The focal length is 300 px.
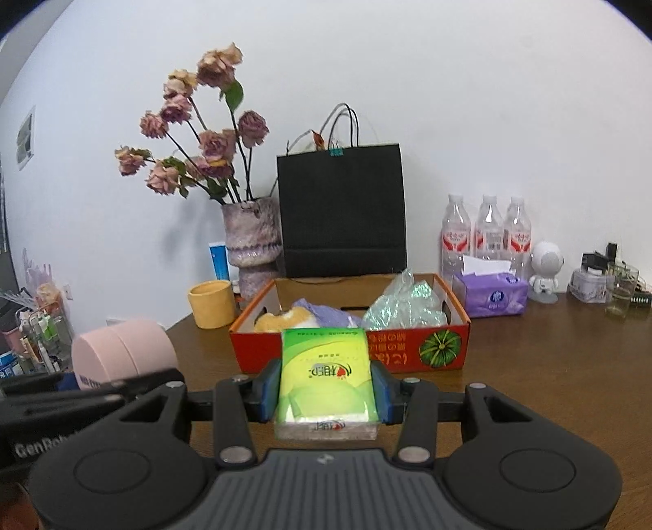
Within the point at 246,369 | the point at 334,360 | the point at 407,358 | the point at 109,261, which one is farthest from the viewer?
the point at 109,261

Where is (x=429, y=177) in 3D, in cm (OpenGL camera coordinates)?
(23.1, 26.2, -61.6)

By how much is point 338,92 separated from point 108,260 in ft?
3.50

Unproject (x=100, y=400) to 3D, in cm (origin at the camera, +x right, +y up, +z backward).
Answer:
(-8.3, -3.9, -8.4)

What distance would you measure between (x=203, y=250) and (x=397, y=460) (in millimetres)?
897

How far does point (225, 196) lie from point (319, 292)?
306mm

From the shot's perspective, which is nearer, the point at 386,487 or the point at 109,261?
the point at 386,487

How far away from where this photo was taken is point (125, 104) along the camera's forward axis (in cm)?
73.5

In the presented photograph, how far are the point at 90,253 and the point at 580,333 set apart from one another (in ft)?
5.46

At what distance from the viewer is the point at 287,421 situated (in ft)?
0.37

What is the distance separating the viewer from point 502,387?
33.9 centimetres

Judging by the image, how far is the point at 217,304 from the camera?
1.932 feet

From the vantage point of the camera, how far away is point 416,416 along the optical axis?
2.91 inches

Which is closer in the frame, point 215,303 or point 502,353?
point 502,353

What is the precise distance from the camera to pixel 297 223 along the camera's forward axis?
0.61 meters

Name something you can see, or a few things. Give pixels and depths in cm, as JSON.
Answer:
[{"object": "green tissue pack", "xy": [326, 374], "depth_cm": 13.2}, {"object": "plastic bag", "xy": [401, 307], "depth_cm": 41.3}, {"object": "red box", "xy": [409, 359], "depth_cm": 39.3}]

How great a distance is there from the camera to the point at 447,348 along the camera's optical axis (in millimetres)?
380

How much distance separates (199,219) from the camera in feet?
2.68
